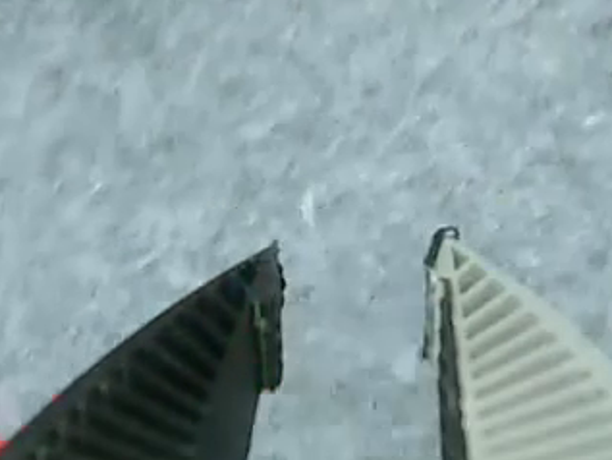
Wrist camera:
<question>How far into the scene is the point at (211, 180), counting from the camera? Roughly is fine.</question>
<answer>16 cm</answer>
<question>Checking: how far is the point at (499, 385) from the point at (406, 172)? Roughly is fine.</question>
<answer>6 cm</answer>
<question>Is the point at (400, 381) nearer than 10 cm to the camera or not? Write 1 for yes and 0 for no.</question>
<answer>0</answer>
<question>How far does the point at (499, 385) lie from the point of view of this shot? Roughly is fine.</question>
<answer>10 cm</answer>
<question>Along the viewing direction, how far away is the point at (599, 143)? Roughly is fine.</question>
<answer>15 cm</answer>
